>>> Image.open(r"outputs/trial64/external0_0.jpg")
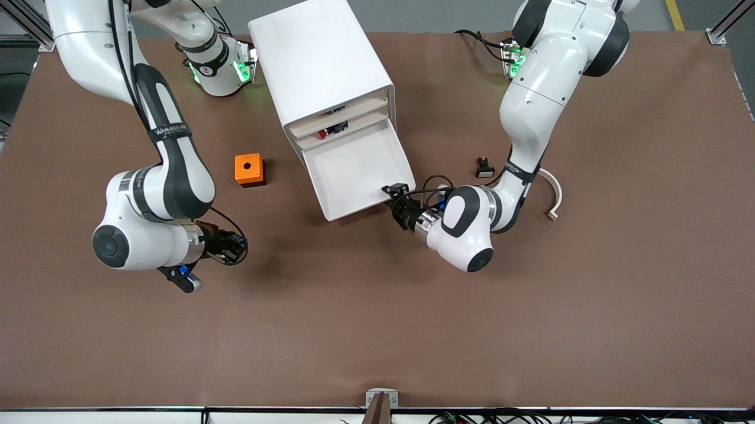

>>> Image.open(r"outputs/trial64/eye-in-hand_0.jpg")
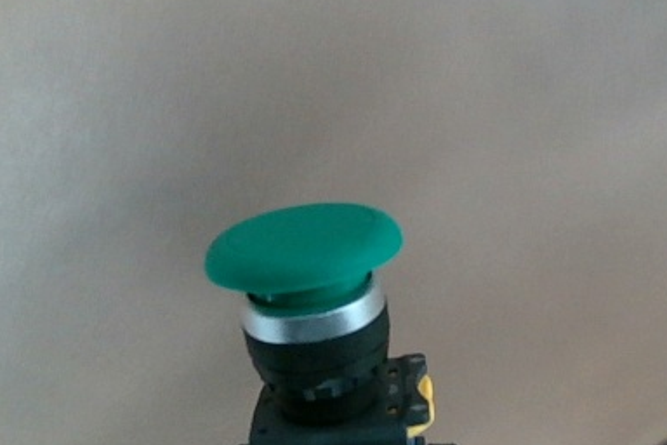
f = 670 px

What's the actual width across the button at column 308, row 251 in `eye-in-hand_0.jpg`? 0.036 meters
